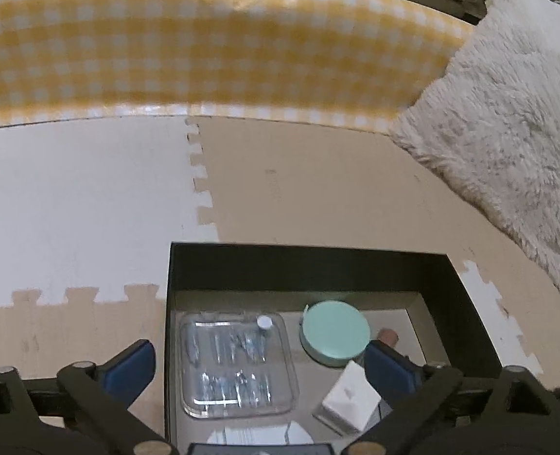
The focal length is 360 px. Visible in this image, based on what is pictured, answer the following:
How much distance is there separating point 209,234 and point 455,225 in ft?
0.98

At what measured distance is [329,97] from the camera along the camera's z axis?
0.51m

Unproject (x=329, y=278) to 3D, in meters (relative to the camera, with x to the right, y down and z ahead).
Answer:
(0.034, 0.035, 0.246)

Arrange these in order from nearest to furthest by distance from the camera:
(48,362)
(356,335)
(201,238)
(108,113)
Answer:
(48,362) < (356,335) < (201,238) < (108,113)

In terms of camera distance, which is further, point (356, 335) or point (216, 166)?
point (216, 166)

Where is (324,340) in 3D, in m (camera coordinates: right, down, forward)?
(0.031, 0.076, 0.236)

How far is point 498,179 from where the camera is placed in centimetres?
41.8

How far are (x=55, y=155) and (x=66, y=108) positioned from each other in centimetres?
10.1

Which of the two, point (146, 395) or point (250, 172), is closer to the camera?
point (146, 395)

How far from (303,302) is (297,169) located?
20.1cm

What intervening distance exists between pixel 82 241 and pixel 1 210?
10.7 cm

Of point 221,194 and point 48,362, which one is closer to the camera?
point 48,362

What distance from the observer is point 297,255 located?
0.23m

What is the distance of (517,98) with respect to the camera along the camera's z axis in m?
0.38

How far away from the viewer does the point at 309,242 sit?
33.1cm

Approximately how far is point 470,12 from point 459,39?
1559 millimetres

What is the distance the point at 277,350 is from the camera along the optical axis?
0.776 ft

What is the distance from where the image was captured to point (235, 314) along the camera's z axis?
249 millimetres

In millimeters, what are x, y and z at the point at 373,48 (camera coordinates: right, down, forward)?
(129, -246, 442)

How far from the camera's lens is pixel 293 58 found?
0.43 metres

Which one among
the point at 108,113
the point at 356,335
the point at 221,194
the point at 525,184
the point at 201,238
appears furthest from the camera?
the point at 108,113

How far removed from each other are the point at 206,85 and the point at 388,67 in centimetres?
25.8

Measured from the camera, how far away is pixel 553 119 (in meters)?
0.35
